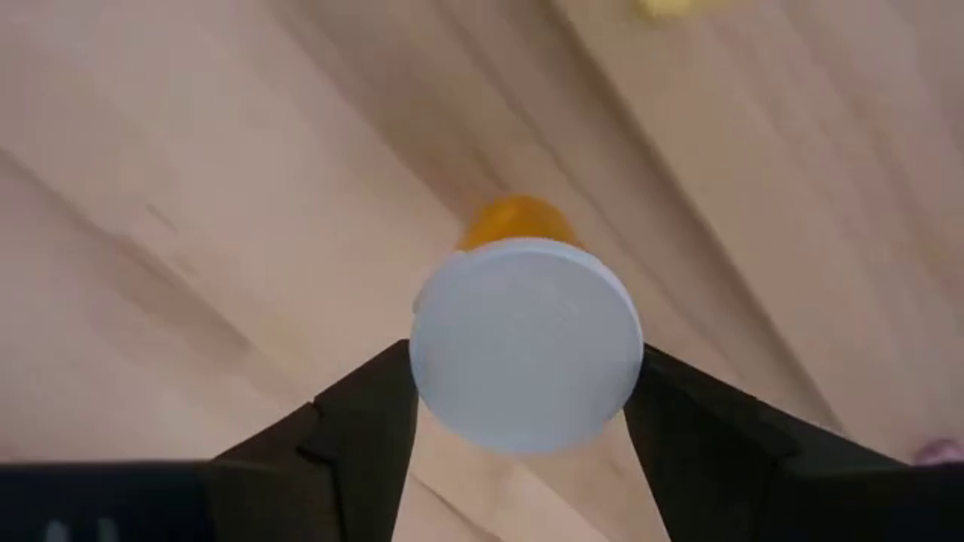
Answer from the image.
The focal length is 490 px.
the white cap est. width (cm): 4.3
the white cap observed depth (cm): 9.0
